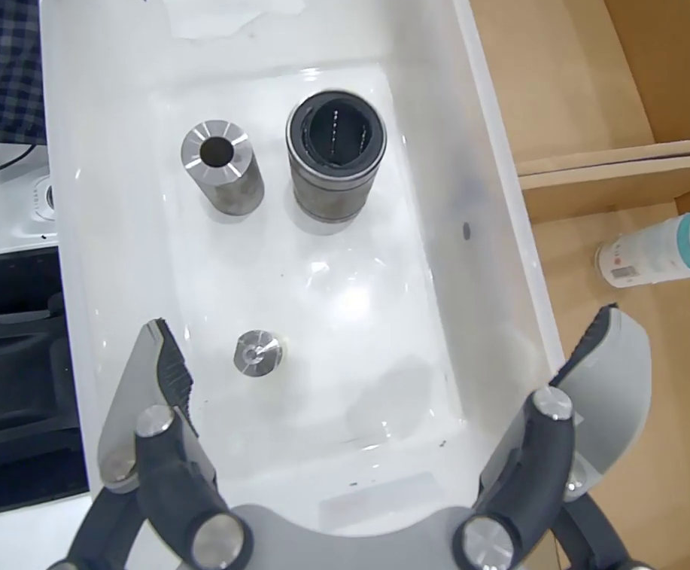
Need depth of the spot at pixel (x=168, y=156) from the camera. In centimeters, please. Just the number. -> 25.2
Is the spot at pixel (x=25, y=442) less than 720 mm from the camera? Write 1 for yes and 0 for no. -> 1
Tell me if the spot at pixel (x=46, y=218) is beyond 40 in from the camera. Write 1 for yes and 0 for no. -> 0
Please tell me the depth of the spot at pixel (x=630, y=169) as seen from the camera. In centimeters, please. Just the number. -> 19.8
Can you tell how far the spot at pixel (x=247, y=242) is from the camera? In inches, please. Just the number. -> 9.8
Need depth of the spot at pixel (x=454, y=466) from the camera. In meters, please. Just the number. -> 0.232
